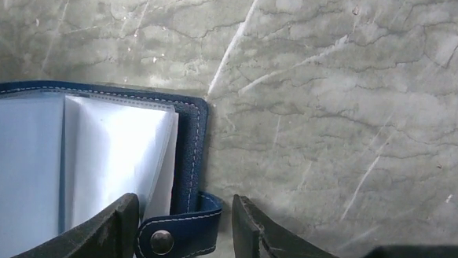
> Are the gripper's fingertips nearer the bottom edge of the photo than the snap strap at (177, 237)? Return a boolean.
false
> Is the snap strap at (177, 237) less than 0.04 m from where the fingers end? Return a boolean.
true
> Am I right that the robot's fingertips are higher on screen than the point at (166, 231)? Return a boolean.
true
